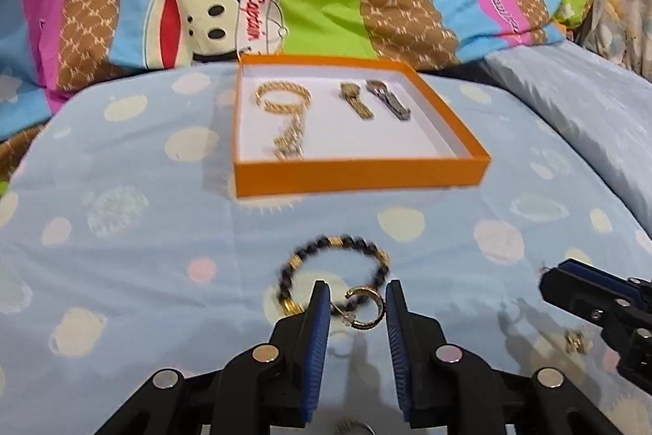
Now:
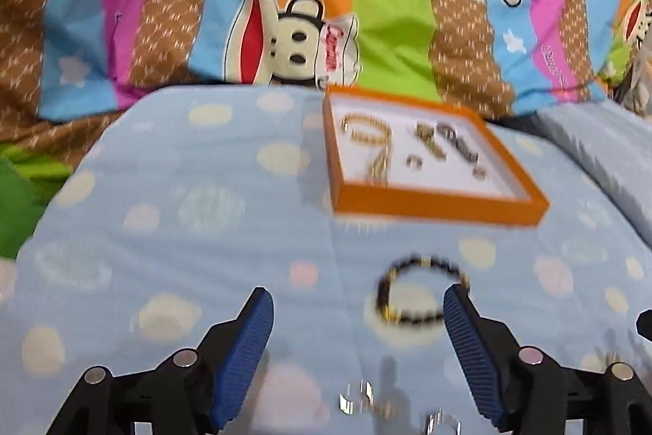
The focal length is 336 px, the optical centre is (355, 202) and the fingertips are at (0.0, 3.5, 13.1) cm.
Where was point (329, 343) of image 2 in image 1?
[226, 346]
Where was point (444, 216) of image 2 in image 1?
[364, 185]
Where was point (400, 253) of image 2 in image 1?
[306, 237]
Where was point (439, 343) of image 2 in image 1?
[350, 337]
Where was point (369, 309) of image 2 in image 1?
[269, 304]
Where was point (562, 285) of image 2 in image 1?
[510, 251]
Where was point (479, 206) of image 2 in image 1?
[405, 170]
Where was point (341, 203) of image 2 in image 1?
[241, 185]
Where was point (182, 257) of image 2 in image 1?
[90, 267]
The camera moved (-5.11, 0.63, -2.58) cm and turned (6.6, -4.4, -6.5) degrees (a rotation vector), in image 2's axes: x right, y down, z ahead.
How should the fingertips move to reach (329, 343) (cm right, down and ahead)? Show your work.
In image 1: (226, 346)
Lens distortion: too large to triangulate
Depth by eye ~ 18.0 cm
Right of the camera ~ -1.5 cm
Down from the camera ~ 8.0 cm
From the fingertips = (right, down, depth) - fingertips = (-1.5, 8.0, 18.0) - (0.0, 3.5, 13.1) = (-1.5, 4.5, 4.9) cm
Between the fingers? no
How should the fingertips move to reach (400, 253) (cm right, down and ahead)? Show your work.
In image 1: (306, 237)
Lens distortion: small
Without the rotation = (306, 237) rotated by (-6.6, 4.4, 6.5) degrees = (326, 272)
Disparity in x = 326 - 400 = -74 px
Pixels from centre = 326 - 355 = -29 px
Depth = (focal length * move right - pixels from centre * move ahead) / disparity = (336 * (-5.11) - (-29) * (-2.58)) / (-74) = (-1716.96 - 74.82) / (-74) = -1791.78 / (-74) = 24.2 cm
Right of the camera = (x - centre x) * depth / focal length = (400 - 355) * 24.2 / 336 = 3.2 cm
Down from the camera = (y - centre y) * depth / focal length = (253 - 202) * 24.2 / 336 = 3.7 cm
From the fingertips = (right, down, depth) - fingertips = (3.2, 3.7, 24.2) - (0.0, 3.5, 13.1) = (3.2, 0.2, 11.1) cm
Between the fingers? no
